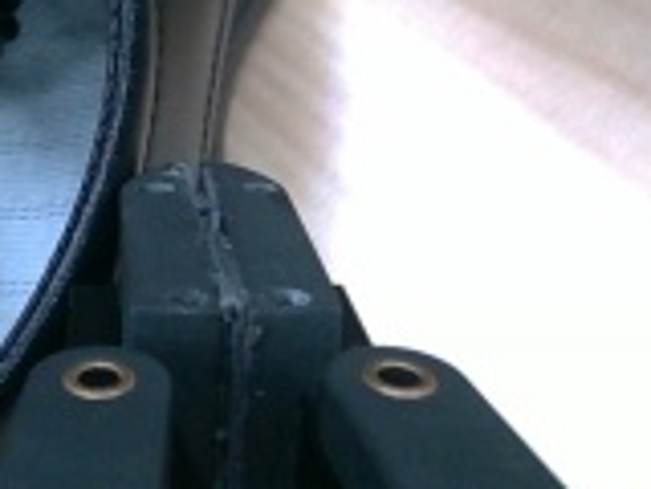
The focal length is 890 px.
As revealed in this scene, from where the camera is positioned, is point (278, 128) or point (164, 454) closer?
point (164, 454)

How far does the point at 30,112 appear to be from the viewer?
19.5 centimetres

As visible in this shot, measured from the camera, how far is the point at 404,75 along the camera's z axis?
188 millimetres

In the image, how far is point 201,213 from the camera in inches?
3.91

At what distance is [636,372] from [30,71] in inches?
5.42

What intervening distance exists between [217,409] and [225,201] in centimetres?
3.0

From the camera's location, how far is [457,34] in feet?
0.622

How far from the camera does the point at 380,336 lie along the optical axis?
0.559 ft

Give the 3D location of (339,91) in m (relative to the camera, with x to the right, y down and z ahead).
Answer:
(0.002, -0.032, 0.189)

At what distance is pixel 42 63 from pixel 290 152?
64mm

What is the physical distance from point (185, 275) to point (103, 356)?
0.014m

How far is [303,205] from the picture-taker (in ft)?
0.595

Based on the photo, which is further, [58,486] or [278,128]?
[278,128]

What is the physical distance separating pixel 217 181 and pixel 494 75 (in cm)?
9.0

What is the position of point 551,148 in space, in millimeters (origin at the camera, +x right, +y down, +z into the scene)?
(41, -18, 179)

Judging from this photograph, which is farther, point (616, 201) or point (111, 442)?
point (616, 201)

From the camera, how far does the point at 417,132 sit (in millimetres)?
183

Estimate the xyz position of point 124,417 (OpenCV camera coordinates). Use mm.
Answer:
(-15, 13, 67)

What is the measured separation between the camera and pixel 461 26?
0.190 meters

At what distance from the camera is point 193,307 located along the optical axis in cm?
8.1

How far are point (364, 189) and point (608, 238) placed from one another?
0.143 ft
